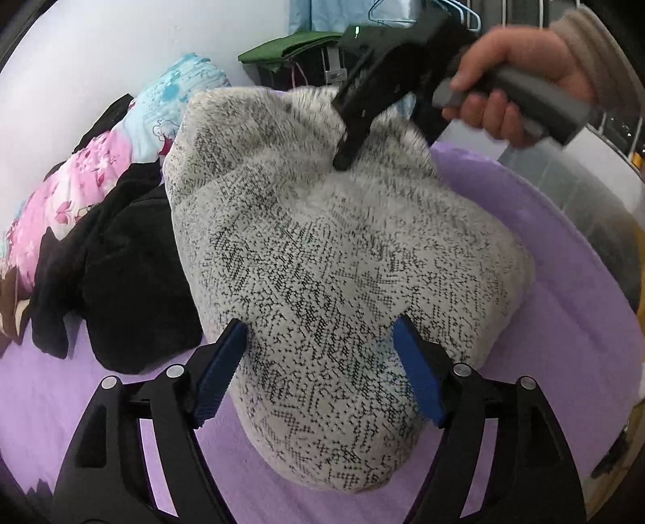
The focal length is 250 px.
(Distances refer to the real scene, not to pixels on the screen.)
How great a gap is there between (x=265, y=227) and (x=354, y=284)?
0.062 metres

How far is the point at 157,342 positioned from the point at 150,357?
0.023 m

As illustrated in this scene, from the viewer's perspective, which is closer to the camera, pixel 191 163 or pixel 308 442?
pixel 308 442

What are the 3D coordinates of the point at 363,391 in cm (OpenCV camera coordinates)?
(1.9, 5.5, 9.7)

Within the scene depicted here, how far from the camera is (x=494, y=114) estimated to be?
0.403ft

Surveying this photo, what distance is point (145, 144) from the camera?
1.572 feet

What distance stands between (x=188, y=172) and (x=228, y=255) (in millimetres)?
86

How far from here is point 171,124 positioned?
50.6 centimetres

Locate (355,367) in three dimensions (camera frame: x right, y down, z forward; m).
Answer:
(0.016, 0.046, 0.104)

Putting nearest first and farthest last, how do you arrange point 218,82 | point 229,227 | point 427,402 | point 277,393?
point 427,402
point 277,393
point 229,227
point 218,82

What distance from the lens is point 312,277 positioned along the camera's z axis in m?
0.124

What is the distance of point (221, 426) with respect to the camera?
18.6cm

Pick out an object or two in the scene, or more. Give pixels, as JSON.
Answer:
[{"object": "purple bed cover", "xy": [564, 282]}, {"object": "green cloth", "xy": [294, 48]}, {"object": "black garment", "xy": [120, 282]}]

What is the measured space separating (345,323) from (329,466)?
0.068m

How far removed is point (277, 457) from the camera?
0.089 meters

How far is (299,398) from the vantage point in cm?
9.7

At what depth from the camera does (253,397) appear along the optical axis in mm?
101

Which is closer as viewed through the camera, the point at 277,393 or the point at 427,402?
the point at 427,402
